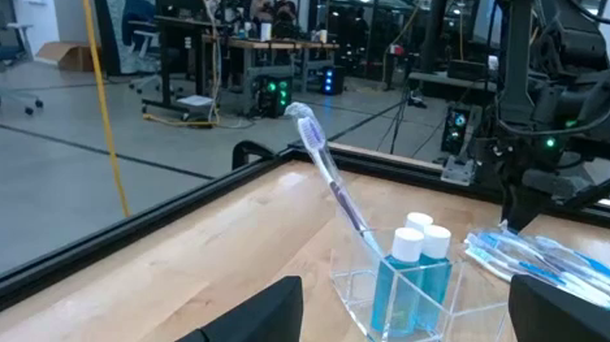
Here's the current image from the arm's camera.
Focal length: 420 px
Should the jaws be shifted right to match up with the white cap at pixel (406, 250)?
yep
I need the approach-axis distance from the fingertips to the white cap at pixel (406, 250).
0.202 metres more.
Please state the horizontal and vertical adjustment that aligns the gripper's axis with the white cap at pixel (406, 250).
It's 0.021 metres right and 0.081 metres down.
